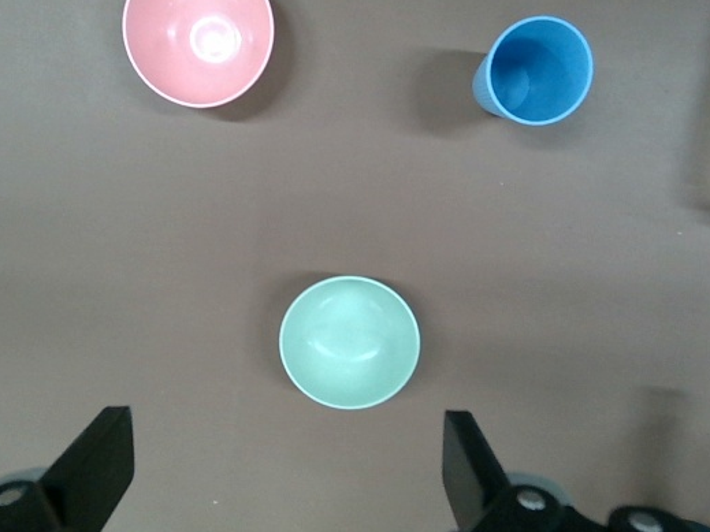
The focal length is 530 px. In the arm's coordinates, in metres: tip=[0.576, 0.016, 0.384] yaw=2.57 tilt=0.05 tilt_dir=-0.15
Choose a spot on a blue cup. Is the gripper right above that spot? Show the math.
Blue cup: at (532, 80)
Going straight down, the gripper lands at: (330, 235)
Gap right in the picture ≈ 0.196 m
Gap up in the picture ≈ 0.151 m
Picture right, in the arm's axes = (cos(yaw), sin(yaw)) = (cos(2.57), sin(2.57)) = (-0.841, 0.541)
Picture up, in the arm's axes = (-sin(yaw), cos(yaw)) = (-0.541, -0.841)
Move = gap right × picture right + gap up × picture up = 0.196 × (-0.841, 0.541) + 0.151 × (-0.541, -0.841) = (-0.247, -0.021) m
Goal = tip + move = (0.576, 0.016) + (-0.247, -0.021) = (0.329, -0.005) m
Length of the move = √((-0.247)² + (-0.021)²) = 0.248 m
Lined up (within 0.02 m)? 0.248 ≥ 0.02, so no
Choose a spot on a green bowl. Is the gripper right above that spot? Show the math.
Green bowl: at (349, 342)
Going straight down, the gripper lands at: (330, 235)
Gap right in the picture ≈ 0.019 m
Gap up in the picture ≈ -0.114 m
Picture right, in the arm's axes = (cos(yaw), sin(yaw)) = (cos(2.57), sin(2.57)) = (-0.841, 0.541)
Picture up, in the arm's axes = (-sin(yaw), cos(yaw)) = (-0.541, -0.841)
Move = gap right × picture right + gap up × picture up = 0.019 × (-0.841, 0.541) + (-0.114) × (-0.541, -0.841) = (0.046, 0.106) m
Goal = tip + move = (0.576, 0.016) + (0.046, 0.106) = (0.622, 0.122) m
Length of the move = √(0.046² + 0.106²) = 0.116 m
Lined up (within 0.02 m)? 0.116 ≥ 0.02, so no
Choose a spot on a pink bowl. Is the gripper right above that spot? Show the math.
Pink bowl: at (197, 11)
Going straight down, the gripper lands at: (330, 235)
Gap right in the picture ≈ -0.123 m
Gap up in the picture ≈ 0.222 m
Picture right, in the arm's axes = (cos(yaw), sin(yaw)) = (cos(2.57), sin(2.57)) = (-0.841, 0.541)
Picture up, in the arm's axes = (-sin(yaw), cos(yaw)) = (-0.541, -0.841)
Move = gap right × picture right + gap up × picture up = -0.123 × (-0.841, 0.541) + 0.222 × (-0.541, -0.841) = (-0.017, -0.253) m
Goal = tip + move = (0.576, 0.016) + (-0.017, -0.253) = (0.559, -0.237) m
Length of the move = √((-0.017)² + (-0.253)²) = 0.254 m
Lined up (within 0.02 m)? 0.254 ≥ 0.02, so no
